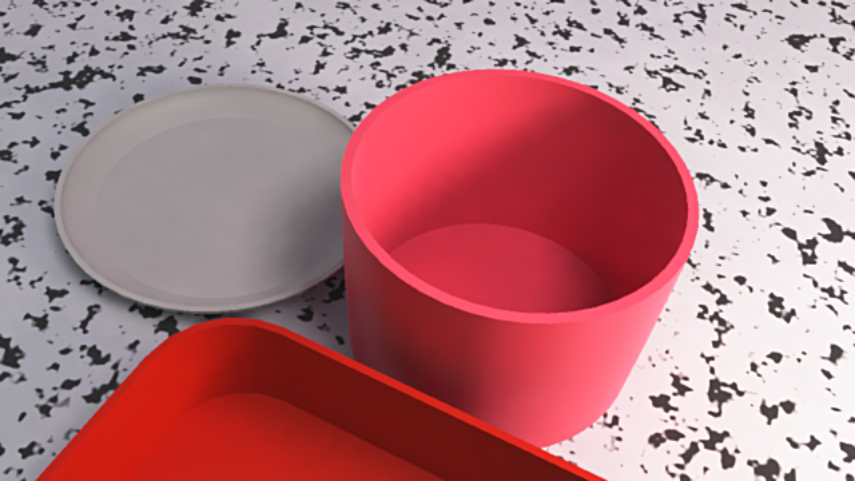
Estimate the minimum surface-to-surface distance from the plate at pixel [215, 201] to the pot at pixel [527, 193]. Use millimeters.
Roughly 4mm.
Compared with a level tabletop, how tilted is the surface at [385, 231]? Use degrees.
Roughly 87 deg.
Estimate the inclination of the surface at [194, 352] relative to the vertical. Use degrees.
Roughly 0 deg.
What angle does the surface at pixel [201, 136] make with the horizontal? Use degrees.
Roughly 0 deg.
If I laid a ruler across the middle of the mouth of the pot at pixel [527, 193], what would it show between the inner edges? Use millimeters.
Roughly 137mm.
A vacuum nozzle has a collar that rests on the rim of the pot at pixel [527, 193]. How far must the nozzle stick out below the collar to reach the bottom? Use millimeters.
Roughly 96mm.
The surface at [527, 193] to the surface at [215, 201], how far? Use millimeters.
Roughly 164mm.
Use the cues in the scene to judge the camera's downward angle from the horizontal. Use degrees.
Roughly 48 deg.
